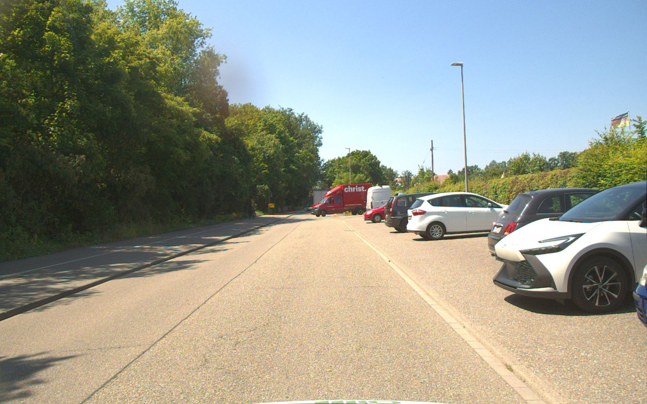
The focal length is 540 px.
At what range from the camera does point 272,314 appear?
24.4 feet

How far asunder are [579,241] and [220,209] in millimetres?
51690

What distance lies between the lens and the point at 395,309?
7649mm

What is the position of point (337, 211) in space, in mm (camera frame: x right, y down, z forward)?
(987, 1376, 61590)

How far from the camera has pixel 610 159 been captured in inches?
638

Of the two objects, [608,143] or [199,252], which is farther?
[199,252]

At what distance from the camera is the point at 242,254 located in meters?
16.9

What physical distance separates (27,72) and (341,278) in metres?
19.6

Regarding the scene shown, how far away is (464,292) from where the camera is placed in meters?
8.73

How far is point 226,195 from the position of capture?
57.0 metres

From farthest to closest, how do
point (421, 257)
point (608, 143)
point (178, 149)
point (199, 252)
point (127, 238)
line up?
point (178, 149) > point (127, 238) > point (199, 252) > point (608, 143) > point (421, 257)

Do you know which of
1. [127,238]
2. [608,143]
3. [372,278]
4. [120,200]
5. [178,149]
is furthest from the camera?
[178,149]

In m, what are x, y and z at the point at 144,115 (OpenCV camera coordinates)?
(-10.57, -4.53, 31.11)

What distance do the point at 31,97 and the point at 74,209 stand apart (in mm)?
5099

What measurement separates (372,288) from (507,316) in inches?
117

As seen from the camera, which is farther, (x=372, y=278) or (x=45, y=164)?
(x=45, y=164)

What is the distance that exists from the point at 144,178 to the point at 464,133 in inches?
678

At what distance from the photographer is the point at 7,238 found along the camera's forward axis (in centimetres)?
1707

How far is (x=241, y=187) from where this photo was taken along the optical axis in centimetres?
5470

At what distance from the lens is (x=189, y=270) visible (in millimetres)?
13058

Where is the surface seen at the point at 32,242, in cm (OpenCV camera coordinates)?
(-1012, 144, 1857)

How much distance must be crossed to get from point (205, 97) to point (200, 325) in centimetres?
4506
